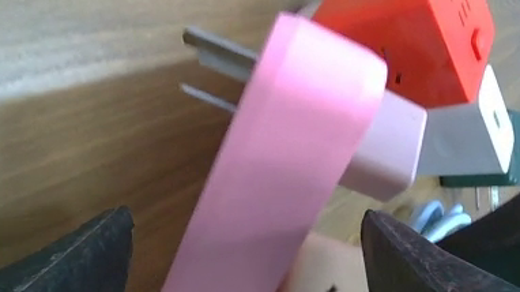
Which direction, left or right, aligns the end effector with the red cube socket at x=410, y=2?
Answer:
Right.
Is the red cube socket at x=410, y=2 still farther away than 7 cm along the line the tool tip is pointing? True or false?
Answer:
True.
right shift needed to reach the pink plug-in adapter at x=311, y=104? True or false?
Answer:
True.
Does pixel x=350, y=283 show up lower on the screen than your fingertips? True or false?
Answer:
True.
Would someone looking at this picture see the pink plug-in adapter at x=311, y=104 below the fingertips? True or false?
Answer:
False.
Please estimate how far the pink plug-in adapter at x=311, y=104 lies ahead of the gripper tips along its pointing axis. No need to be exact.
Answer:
1 cm.
